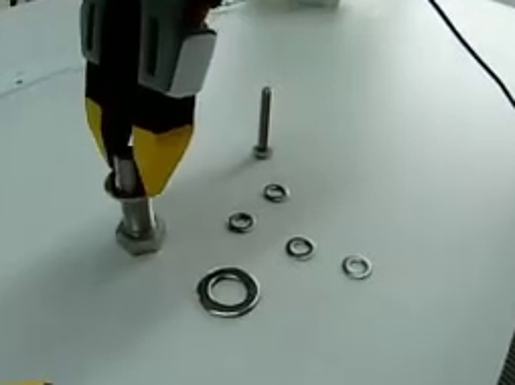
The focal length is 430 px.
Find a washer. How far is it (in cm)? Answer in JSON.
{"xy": [230, 274], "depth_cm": 25.1}
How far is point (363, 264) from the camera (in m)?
0.268
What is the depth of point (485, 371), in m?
0.205
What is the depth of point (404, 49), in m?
0.683
